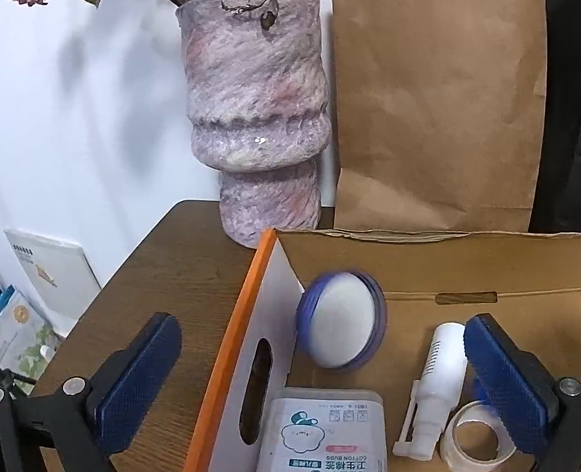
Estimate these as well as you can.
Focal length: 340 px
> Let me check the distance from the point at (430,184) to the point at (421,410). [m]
0.202 m.
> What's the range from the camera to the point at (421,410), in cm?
16.3 cm.
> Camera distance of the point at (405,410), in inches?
7.2 in.
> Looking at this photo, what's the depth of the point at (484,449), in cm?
14.8 cm.
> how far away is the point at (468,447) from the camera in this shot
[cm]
15.3 cm.
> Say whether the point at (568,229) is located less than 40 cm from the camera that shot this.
Yes.
